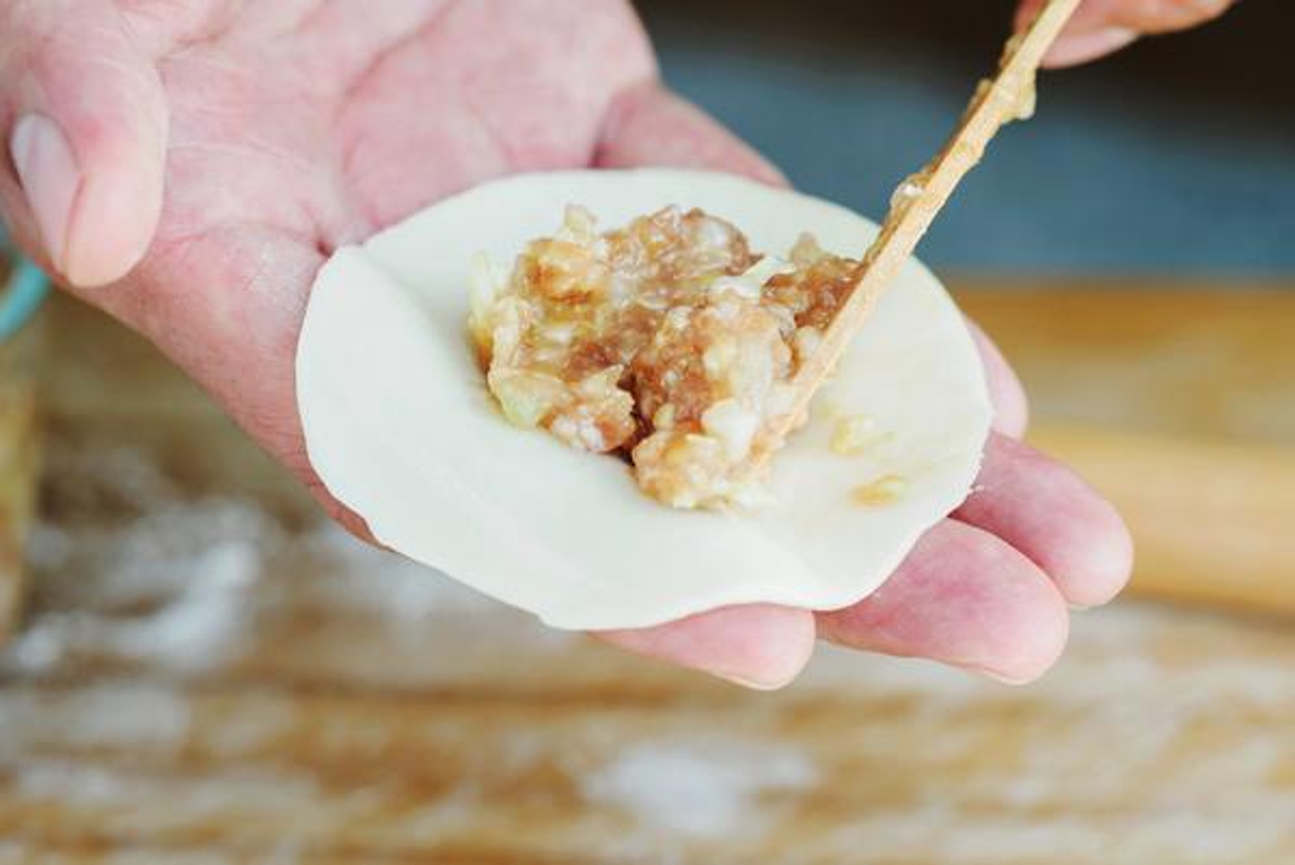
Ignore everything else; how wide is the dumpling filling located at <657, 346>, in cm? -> Looks like 4.4 cm.
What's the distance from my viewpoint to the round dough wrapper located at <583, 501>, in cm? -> 33.2 cm from the camera.
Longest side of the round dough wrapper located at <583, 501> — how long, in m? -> Probably 0.088 m.
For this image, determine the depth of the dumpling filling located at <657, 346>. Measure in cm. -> Its depth is about 34.2 cm.
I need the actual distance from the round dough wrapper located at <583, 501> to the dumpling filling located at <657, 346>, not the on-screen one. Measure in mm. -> Roughly 24 mm.
